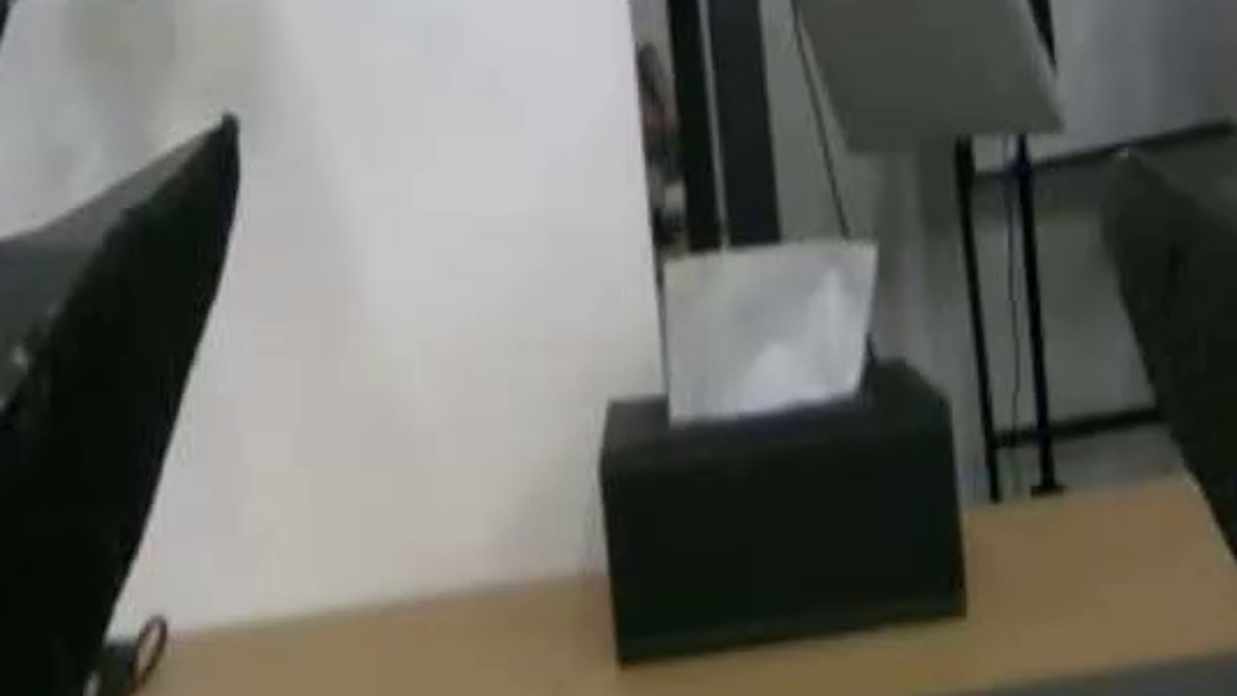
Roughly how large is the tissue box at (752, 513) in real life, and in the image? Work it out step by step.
Real size ≈ 19.8 cm
Opposite edges: (607, 534), (955, 484)
Apparent size = √((955 - 607)² + (534 - 484)²) = 352 px
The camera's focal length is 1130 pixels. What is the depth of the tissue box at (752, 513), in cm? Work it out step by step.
Distance = focal length × real size / apparent size = 1130 × 19.8 / 352 = 63.6 cm
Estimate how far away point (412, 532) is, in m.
0.820
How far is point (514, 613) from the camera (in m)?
0.750
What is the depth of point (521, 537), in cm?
81.8
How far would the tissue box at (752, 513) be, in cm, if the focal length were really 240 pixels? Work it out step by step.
Distance = focal length × real size / apparent size = 240 × 19.8 / 352 = 13.5 cm
